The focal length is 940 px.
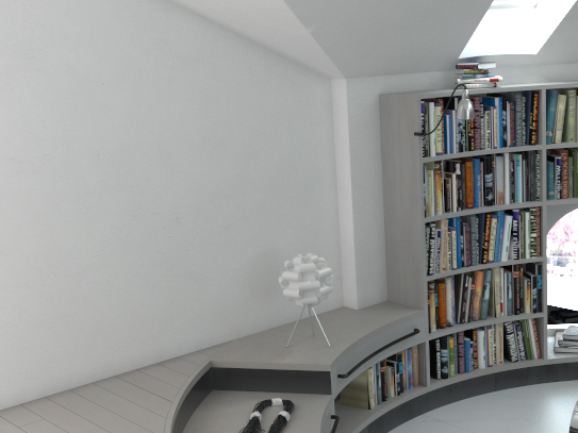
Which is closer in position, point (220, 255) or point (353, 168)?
point (220, 255)

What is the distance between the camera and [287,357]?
17.1ft

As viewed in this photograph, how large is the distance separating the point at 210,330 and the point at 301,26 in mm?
1826

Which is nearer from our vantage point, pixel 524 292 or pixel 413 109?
pixel 413 109

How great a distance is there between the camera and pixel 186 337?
5.41 m

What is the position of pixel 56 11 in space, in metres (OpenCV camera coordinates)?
(-1.13, -1.00, 4.74)

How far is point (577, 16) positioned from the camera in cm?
585

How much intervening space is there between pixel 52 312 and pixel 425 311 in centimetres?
233

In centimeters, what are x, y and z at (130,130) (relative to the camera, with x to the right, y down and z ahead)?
(-83, -45, 506)

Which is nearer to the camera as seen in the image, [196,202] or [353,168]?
[196,202]

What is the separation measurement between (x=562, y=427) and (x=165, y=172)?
2.85 metres

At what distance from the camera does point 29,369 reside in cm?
484

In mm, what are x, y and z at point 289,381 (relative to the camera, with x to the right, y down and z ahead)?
(2, 903, 5160)

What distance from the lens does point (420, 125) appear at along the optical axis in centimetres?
576

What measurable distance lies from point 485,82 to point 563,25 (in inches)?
24.0

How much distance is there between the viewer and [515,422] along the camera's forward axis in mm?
5807

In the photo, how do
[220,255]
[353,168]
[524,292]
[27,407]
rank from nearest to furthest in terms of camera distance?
[27,407] < [220,255] < [353,168] < [524,292]

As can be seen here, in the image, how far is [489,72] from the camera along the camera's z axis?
6111mm

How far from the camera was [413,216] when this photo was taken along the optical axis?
19.4 feet

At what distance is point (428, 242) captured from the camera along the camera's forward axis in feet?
19.5

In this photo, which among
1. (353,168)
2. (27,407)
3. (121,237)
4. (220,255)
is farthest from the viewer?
(353,168)

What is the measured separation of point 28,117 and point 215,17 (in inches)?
46.4

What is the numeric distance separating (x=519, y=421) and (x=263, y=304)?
1774 millimetres
